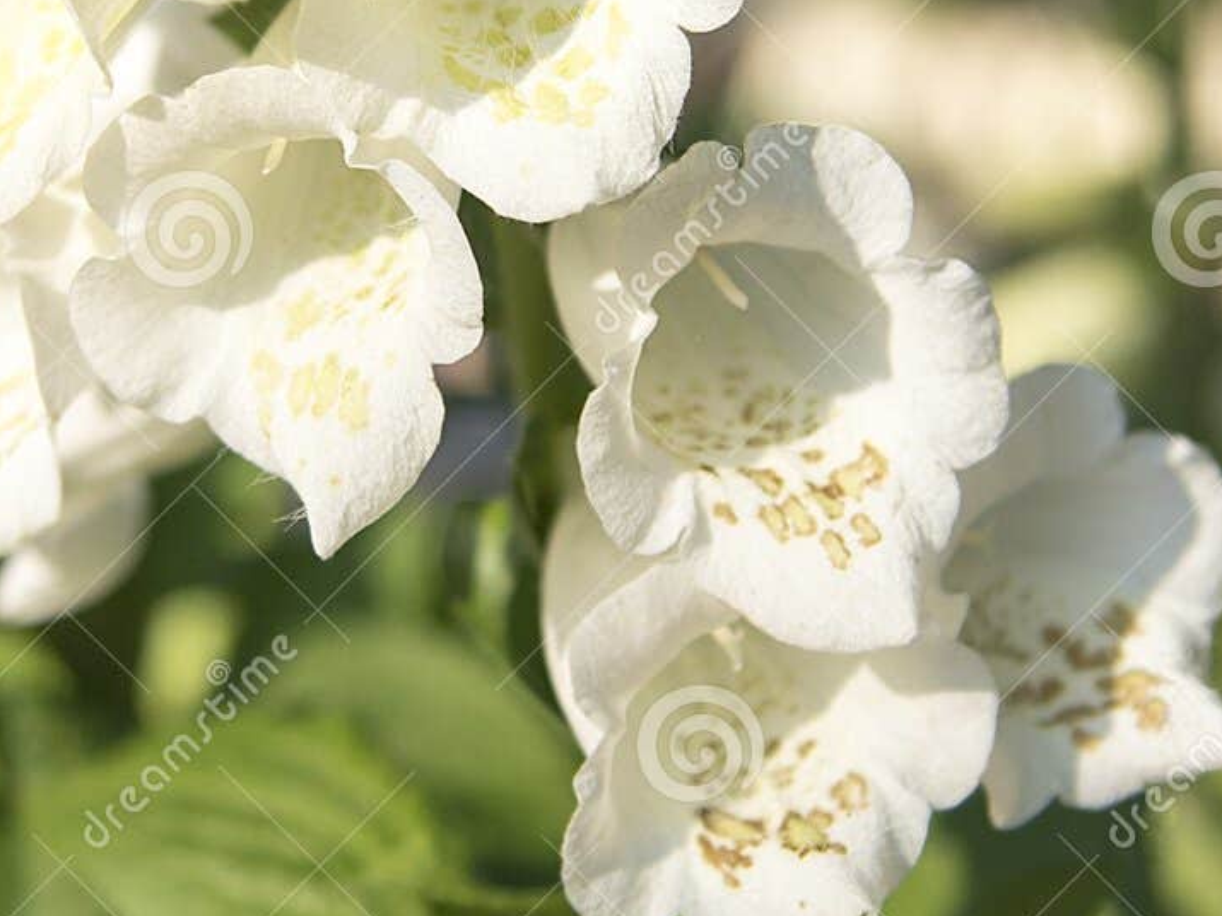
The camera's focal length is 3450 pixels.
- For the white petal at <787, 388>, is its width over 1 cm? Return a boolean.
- true
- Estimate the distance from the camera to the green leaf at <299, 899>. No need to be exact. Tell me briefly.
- Somewhere near 32 cm.
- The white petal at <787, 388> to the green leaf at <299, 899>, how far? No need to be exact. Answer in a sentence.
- That's roughly 7 cm.
